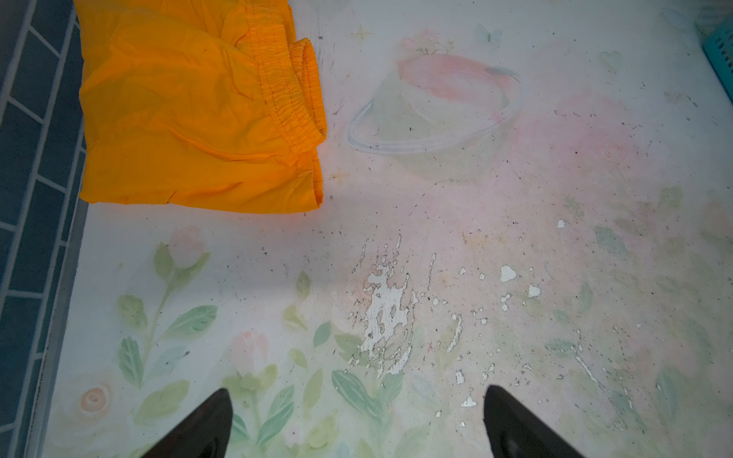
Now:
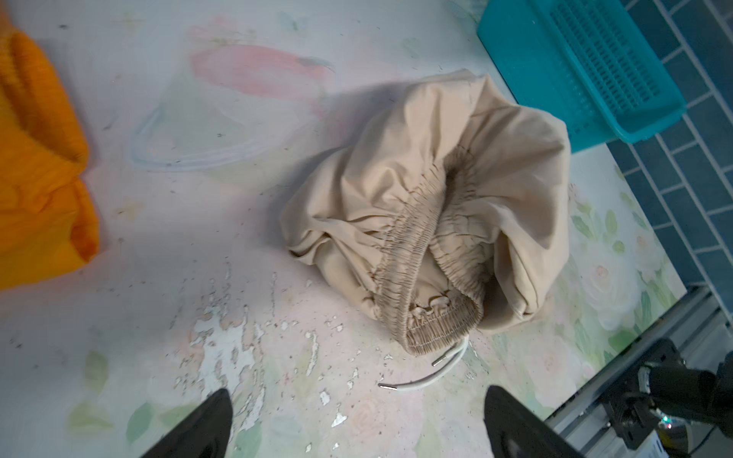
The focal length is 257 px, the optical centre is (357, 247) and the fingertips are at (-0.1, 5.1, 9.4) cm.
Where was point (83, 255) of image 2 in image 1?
[317, 201]
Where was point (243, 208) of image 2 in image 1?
[419, 193]
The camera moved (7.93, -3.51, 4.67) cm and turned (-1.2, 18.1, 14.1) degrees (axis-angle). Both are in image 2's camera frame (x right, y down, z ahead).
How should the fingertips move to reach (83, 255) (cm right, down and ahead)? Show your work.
Match in image 1: (317, 201)
Lens distortion: small
Corrected for the turn = (317, 201) rotated by (1.2, -18.1, -14.1) degrees = (214, 213)
Shift in x = 214 - 83 = 131 px
Pixels from centre = 214 - 357 = -143 px
Depth = (focal length * move right - pixels from centre * move ahead) / shift = (257 * 7.93 - (-143) * 4.67) / 131 = (2038.01 - (-667.81)) / 131 = 2705.82 / 131 = 20.7 cm
Right of the camera: about -22.1 cm
Down from the camera: about 0.4 cm
Offset = (right, down, depth) - fingertips = (-22.1, 0.4, 20.7) - (-0.1, 5.1, 9.4) = (-22.0, -4.7, 11.3) cm
Would the fingertips close on that exact spot? no
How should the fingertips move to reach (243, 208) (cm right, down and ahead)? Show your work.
Match in image 1: (419, 193)
Lens distortion: small
Corrected for the turn = (419, 193) rotated by (1.2, -18.1, -14.1) degrees = (322, 185)
Shift in x = 322 - 243 = 79 px
Pixels from centre = 322 - 357 = -35 px
Depth = (focal length * move right - pixels from centre * move ahead) / shift = (257 * 7.93 - (-35) * 4.67) / 79 = (2038.01 - (-163.45)) / 79 = 2201.46 / 79 = 27.9 cm
Right of the camera: about -12.3 cm
Down from the camera: about -4.0 cm
Offset = (right, down, depth) - fingertips = (-12.3, -4.0, 27.9) - (-0.1, 5.1, 9.4) = (-12.2, -9.1, 18.5) cm
Would the fingertips close on that exact spot? no
